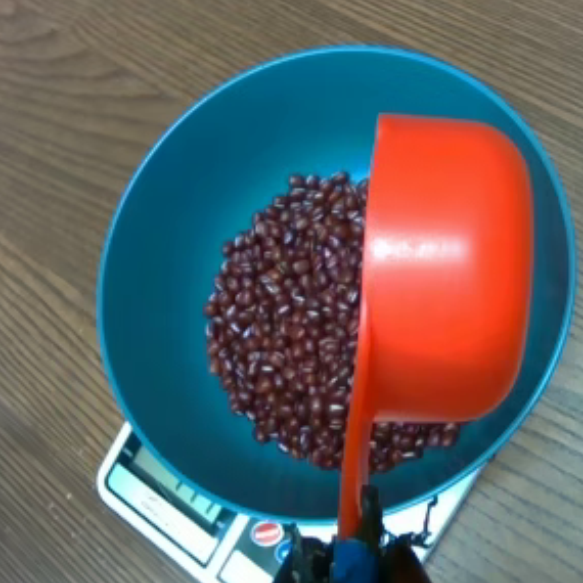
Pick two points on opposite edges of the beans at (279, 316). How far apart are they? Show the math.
Actual span ≈ 11.5 cm
Edges: (270, 440), (291, 175)
Apparent span = √((291 − 270)² + (440 − 175)²) = 266 px
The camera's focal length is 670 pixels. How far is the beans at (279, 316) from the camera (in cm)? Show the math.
Depth = focal length × actual span ÷ apparent span = 670 × 11.5 ÷ 266 = 29.0 cm
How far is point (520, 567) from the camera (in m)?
0.286
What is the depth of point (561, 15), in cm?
33.7
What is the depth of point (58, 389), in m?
0.353
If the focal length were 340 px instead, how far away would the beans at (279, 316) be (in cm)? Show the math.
Depth = focal length × actual span ÷ apparent span = 340 × 11.5 ÷ 266 = 14.7 cm
